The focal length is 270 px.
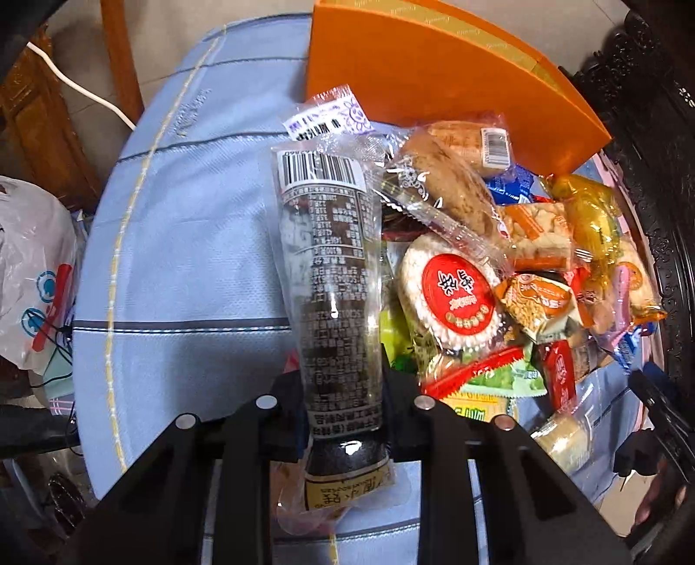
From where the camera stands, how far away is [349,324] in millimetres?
87

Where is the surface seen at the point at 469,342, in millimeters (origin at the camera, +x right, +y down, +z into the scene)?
(65, 29, 127)

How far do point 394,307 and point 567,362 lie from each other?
5.84 inches

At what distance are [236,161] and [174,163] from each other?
6.2 centimetres

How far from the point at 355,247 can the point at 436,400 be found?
0.198 feet

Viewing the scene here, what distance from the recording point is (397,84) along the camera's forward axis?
17.7 cm

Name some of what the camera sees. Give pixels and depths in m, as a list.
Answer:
- long dark packet [335,278]: 0.089 m

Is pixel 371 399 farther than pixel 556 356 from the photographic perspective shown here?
No

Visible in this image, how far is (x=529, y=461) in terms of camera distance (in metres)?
0.048

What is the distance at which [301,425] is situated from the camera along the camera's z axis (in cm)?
7.1

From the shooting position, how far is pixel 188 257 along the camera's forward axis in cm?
16.5

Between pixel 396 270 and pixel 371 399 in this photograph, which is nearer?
pixel 371 399

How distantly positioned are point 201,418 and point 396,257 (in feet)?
0.522

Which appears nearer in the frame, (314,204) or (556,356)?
(314,204)

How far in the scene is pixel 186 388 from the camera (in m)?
0.143

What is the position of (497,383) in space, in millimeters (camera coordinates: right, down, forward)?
(97, 62, 144)

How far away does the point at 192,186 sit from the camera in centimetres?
17.9

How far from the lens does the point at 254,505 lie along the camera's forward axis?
0.041 metres
